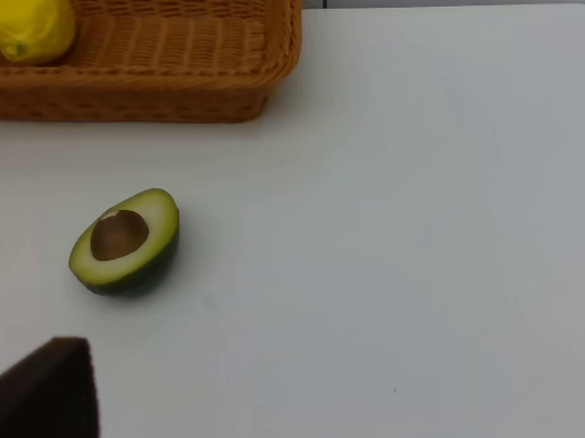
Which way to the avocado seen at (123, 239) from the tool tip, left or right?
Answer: left
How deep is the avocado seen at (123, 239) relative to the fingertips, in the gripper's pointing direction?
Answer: 0.287 meters
